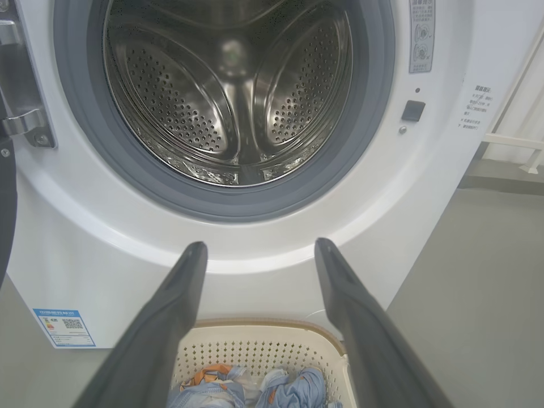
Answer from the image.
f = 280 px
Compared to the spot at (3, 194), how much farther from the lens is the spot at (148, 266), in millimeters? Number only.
133
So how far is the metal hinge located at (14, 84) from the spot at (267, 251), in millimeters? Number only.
334
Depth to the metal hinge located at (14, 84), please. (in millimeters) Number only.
250
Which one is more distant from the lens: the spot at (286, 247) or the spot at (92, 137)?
spot at (286, 247)
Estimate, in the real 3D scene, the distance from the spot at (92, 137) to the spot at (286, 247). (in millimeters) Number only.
277
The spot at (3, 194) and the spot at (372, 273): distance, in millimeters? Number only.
465
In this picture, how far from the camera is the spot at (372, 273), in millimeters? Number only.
439
